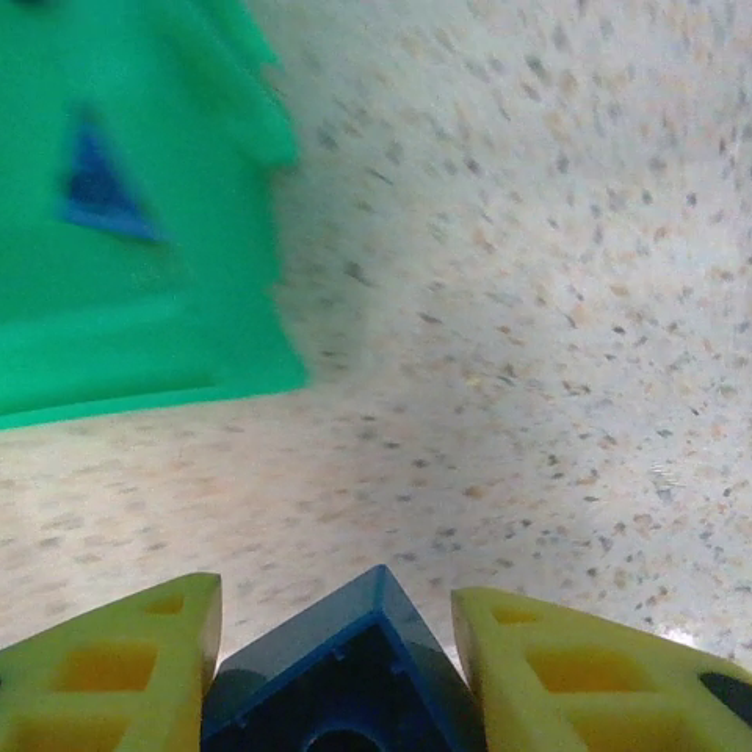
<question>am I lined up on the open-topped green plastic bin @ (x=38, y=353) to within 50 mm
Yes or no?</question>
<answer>No.</answer>
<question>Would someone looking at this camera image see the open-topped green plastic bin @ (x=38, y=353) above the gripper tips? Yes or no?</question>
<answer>Yes.</answer>
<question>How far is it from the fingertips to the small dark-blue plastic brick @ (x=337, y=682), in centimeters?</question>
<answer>1.6 cm.</answer>
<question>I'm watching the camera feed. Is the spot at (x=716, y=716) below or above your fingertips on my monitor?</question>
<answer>Below.</answer>
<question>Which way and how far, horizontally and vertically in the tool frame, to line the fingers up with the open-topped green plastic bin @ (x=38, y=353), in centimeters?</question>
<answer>Left 5.8 cm / up 2.6 cm.</answer>
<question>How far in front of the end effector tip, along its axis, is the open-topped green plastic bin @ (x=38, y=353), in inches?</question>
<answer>1.5 in.</answer>
